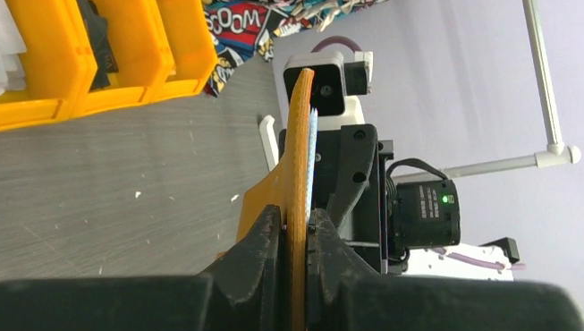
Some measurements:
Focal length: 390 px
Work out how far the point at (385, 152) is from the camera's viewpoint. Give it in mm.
256 mm
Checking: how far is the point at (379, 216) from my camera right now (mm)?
237 mm
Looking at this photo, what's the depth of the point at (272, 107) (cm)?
92.6 cm
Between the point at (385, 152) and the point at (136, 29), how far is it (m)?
0.355 m
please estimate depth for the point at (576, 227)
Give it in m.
0.781 m
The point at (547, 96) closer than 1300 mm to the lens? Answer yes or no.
yes
